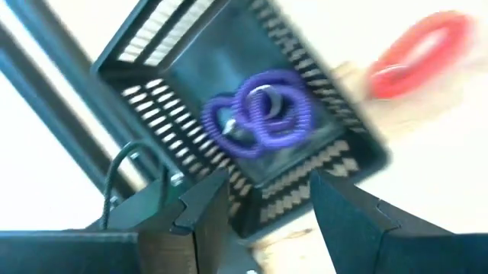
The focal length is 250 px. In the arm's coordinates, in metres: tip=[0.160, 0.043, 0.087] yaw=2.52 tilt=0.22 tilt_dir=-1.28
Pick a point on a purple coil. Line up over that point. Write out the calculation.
Purple coil: at (280, 132)
Where the gripper would land: (275, 149)
Offset right in the picture ≈ 0.002 m
Offset up in the picture ≈ 0.009 m
Picture right, in the arm's axes = (cos(yaw), sin(yaw)) = (cos(2.52), sin(2.52)) = (-0.813, 0.582)
Picture up, in the arm's axes = (-sin(yaw), cos(yaw)) = (-0.582, -0.813)
Move = offset right × picture right + offset up × picture up = 0.002 × (-0.813, 0.582) + 0.009 × (-0.582, -0.813) = (-0.007, -0.006) m
New position = tip + move = (0.160, 0.043) + (-0.007, -0.006) = (0.153, 0.037) m
Length of the move = √((-0.007)² + (-0.006)²) = 0.009 m
Lined up already (within 0.02 m)? 0.009 < 0.02, so yes
